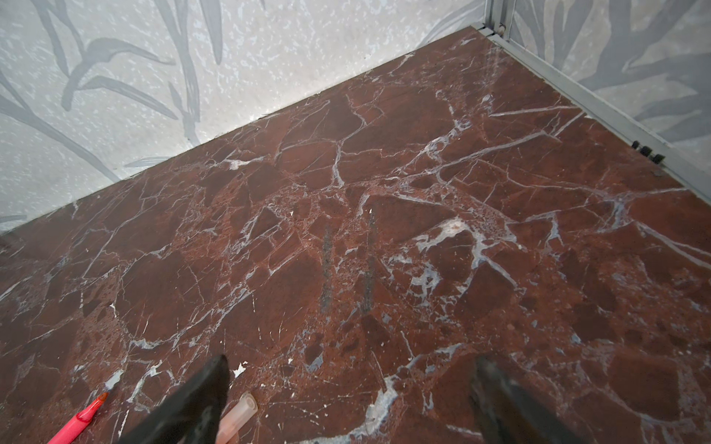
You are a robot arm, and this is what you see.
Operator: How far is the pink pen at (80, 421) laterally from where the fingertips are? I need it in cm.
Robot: Lining my fingers up with the pink pen at (80, 421) takes a sideways move of 25.6 centimetres to the left.
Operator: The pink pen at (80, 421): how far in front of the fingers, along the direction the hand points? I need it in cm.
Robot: Counting only the direction the gripper points, the pink pen at (80, 421) is ahead of the jaw tips by 7.6 centimetres.
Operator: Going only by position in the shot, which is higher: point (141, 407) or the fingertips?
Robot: In the shot, the fingertips appear higher than point (141, 407).
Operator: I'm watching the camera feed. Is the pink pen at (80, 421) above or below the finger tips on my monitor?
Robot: In the image, the pink pen at (80, 421) is below the finger tips.
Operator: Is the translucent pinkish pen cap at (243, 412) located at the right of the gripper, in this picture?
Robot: No
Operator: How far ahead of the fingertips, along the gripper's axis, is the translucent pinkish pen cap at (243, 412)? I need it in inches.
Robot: The along-axis distance from the fingertips to the translucent pinkish pen cap at (243, 412) works out to 2.2 inches.
